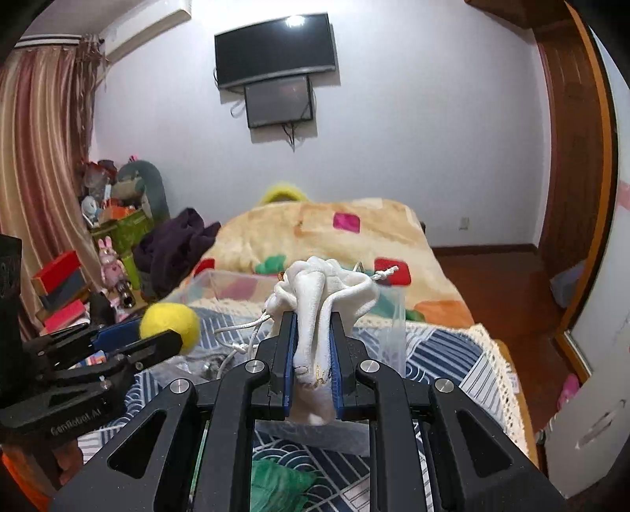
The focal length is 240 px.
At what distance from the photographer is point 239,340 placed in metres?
0.291

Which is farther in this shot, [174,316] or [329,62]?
[329,62]

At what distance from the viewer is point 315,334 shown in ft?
0.352

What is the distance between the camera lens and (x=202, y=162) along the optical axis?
145.4 cm

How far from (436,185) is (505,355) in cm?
147.6

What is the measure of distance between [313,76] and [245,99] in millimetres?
432

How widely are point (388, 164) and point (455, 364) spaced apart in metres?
1.421

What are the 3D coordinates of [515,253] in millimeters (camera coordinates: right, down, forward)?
(1799, -72, 1538)

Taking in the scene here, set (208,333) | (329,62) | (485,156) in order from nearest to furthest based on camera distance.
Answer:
(208,333)
(329,62)
(485,156)

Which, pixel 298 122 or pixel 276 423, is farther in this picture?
pixel 298 122

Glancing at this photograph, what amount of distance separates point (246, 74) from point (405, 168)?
1155mm

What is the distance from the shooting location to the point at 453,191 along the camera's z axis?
1412 mm

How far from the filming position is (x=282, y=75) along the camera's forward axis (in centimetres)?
111.5

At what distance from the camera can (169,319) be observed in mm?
145

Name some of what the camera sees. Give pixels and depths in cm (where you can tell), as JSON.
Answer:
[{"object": "green cloth", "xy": [275, 484]}, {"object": "white drawstring pouch", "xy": [315, 308], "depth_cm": 11.3}, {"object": "box", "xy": [396, 334]}, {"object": "ball", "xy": [172, 323], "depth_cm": 14.5}]

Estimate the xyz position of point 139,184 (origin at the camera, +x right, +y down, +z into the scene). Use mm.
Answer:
(-1188, -545, 1355)

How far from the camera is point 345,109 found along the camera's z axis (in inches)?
48.90

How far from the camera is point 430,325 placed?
28.1 centimetres
